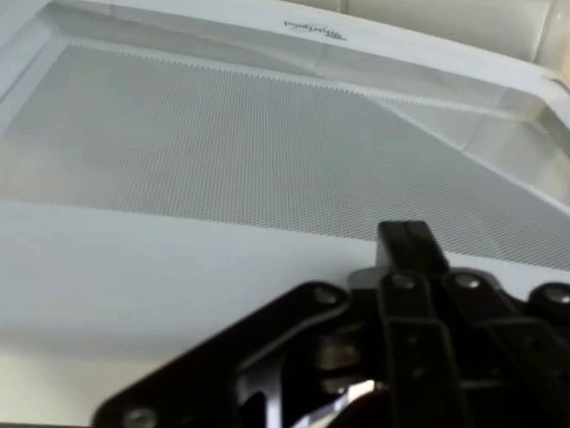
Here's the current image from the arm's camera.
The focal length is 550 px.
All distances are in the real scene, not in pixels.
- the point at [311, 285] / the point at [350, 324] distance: 0.012 m
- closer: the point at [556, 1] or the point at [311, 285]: The point at [311, 285]
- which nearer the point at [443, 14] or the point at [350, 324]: The point at [350, 324]
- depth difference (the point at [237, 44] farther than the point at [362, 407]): 0.230 m
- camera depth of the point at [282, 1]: 0.351 m
